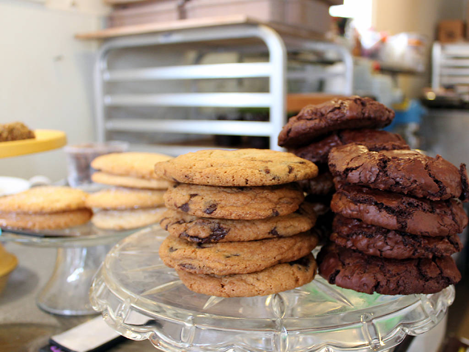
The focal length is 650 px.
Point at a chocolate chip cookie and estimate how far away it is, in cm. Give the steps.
Pixel: (236, 168)
Opposite edges: (155, 168), (316, 168)
Span in pixels = 316 - 155 = 161 px
Actual span ≈ 10.1 cm
Depth = focal length * actual span / span in pixels = 650 * 10.1 / 161 = 40.8 cm
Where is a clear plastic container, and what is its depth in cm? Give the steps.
Pixel: (85, 158)
Opposite edges: (67, 173), (126, 141)
Span in pixels = sqrt((126 - 67)^2 + (173 - 141)^2) = 67 px
Actual span ≈ 7.4 cm
Depth = focal length * actual span / span in pixels = 650 * 7.4 / 67 = 71.8 cm
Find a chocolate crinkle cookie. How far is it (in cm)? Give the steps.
Pixel: (385, 272)
Opposite edges: (319, 266), (460, 278)
Span in pixels = sqrt((460 - 319)^2 + (278 - 266)^2) = 142 px
Actual span ≈ 8.8 cm
Depth = focal length * actual span / span in pixels = 650 * 8.8 / 142 = 40.3 cm
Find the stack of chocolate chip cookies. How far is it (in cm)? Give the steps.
Pixel: (237, 221)
Opposite edges: (155, 169), (315, 267)
Span in pixels = sqrt((315 - 155)^2 + (267 - 169)^2) = 188 px
Actual span ≈ 11.8 cm
Depth = focal length * actual span / span in pixels = 650 * 11.8 / 188 = 40.8 cm
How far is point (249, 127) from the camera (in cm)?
86.1
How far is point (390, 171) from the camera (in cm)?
39.0
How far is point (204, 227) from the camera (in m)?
0.407
